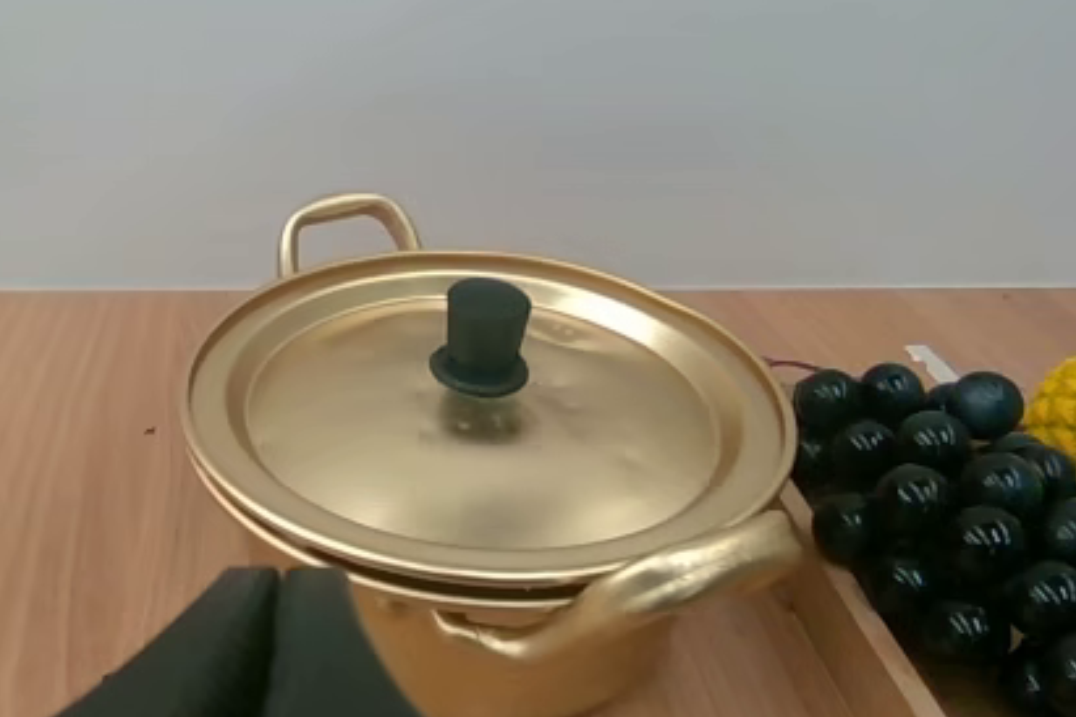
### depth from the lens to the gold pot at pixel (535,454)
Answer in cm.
About 26.2 cm from the camera.

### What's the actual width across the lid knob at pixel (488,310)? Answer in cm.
Close to 2.1 cm.

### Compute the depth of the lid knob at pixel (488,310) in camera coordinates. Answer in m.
0.274 m.

